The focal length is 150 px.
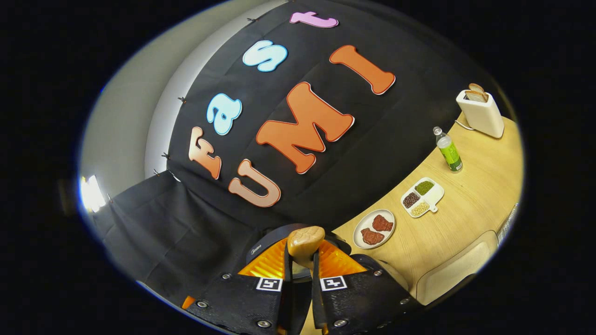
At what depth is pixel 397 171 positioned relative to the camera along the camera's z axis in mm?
615

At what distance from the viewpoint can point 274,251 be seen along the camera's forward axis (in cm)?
10.6

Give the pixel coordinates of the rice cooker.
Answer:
[260,246]

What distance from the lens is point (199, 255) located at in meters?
0.563

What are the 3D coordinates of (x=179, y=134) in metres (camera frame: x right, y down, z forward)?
(-0.867, -0.301, 0.779)

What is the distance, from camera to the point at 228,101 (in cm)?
62.1

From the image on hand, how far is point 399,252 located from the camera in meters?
0.343

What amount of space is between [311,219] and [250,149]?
0.586 meters

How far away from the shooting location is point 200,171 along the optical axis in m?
0.879

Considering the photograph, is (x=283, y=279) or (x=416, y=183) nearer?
(x=283, y=279)

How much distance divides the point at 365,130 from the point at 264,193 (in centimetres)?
65.7

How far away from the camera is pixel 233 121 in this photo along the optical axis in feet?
2.195

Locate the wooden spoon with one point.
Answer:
[305, 244]

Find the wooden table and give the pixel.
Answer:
[470, 218]

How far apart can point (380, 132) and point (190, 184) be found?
1308 millimetres

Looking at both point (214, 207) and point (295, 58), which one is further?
point (214, 207)

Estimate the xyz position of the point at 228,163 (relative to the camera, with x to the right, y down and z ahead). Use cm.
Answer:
(-41.1, -5.2, 79.2)

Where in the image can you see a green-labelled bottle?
(449, 150)

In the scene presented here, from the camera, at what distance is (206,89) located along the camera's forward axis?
608mm

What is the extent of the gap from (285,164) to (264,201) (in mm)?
323
